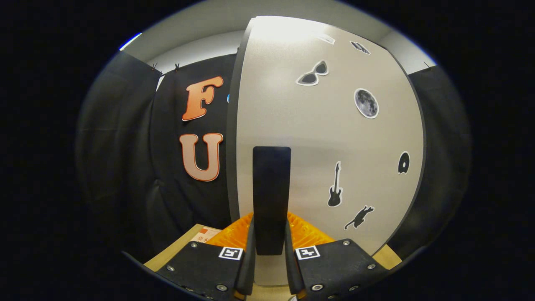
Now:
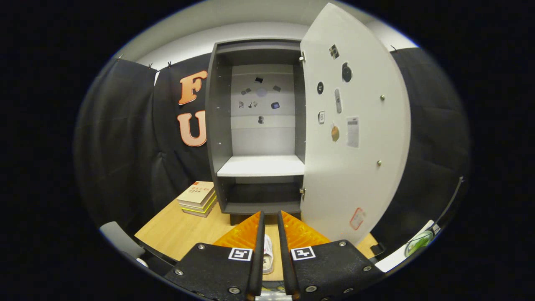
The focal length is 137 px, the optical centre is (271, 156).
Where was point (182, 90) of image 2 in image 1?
[187, 101]
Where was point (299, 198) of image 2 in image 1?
hidden
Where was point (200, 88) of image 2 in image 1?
[212, 100]
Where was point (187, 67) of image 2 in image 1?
[198, 72]
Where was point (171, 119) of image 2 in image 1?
[172, 139]
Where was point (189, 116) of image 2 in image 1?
[195, 138]
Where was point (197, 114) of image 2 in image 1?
[206, 138]
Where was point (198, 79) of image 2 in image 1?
[210, 87]
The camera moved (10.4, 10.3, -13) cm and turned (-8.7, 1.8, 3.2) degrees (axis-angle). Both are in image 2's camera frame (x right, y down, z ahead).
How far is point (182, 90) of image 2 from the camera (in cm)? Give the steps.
In image 1: (187, 101)
Lens distortion: too large to triangulate
Depth ≈ 74.7 cm
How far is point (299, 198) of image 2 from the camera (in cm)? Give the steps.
In image 1: hidden, so can't triangulate
Depth ≈ 59.9 cm
